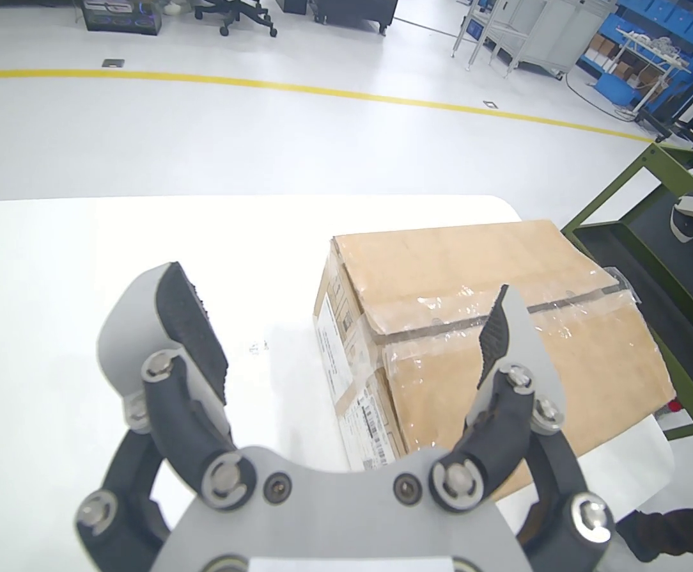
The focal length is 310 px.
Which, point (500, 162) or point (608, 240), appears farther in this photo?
point (500, 162)

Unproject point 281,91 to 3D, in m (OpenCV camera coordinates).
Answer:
(-0.436, -1.307, 1.966)

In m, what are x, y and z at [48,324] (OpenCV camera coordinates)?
(-0.354, 0.046, 0.343)

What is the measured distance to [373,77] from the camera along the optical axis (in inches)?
94.06

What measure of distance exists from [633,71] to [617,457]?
5.44 meters

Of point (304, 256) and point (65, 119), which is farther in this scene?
point (65, 119)

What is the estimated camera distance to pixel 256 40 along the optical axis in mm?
2323

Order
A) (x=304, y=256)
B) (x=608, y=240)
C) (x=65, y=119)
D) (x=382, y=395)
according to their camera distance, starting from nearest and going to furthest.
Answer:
(x=382, y=395) → (x=304, y=256) → (x=608, y=240) → (x=65, y=119)

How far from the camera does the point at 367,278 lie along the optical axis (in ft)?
0.90

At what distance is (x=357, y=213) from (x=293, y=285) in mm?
200

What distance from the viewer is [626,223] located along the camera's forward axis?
1101mm

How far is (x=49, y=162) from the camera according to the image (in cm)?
122.0

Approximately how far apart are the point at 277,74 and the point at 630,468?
102.28 inches

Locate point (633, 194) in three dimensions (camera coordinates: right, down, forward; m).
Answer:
(2.345, -0.743, 2.335)

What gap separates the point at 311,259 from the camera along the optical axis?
1.590 ft

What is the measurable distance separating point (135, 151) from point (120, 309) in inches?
67.64

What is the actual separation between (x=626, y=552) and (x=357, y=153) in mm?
2059

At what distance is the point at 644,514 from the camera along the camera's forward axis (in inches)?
34.72

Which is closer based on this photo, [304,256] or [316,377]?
[316,377]

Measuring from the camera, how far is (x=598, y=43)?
3.83 meters

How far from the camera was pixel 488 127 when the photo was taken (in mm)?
2375

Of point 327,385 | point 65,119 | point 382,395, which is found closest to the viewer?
point 382,395

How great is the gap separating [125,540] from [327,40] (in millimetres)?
3435
